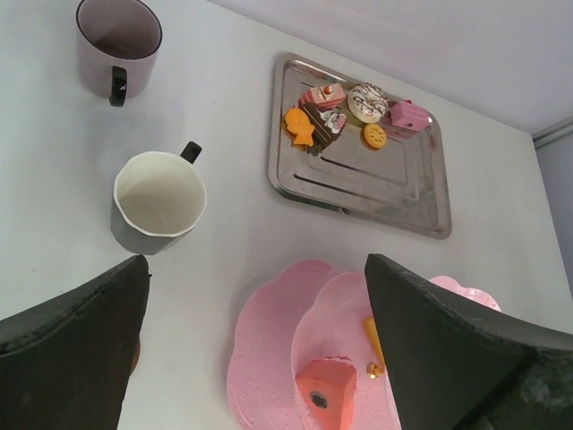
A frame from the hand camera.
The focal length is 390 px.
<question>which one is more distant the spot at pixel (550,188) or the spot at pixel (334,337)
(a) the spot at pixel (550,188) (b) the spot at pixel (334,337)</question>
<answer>a</answer>
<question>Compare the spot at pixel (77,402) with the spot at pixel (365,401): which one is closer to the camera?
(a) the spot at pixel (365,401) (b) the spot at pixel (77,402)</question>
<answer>b</answer>
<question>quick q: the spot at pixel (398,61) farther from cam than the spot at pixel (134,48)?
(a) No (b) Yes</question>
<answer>b</answer>
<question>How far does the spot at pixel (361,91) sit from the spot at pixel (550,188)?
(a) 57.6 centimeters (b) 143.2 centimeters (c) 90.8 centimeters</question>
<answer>a</answer>
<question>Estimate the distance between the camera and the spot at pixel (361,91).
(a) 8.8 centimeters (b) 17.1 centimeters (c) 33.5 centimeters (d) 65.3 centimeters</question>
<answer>d</answer>
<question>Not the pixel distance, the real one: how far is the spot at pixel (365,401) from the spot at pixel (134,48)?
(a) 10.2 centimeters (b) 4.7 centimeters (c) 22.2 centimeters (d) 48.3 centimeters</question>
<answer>d</answer>
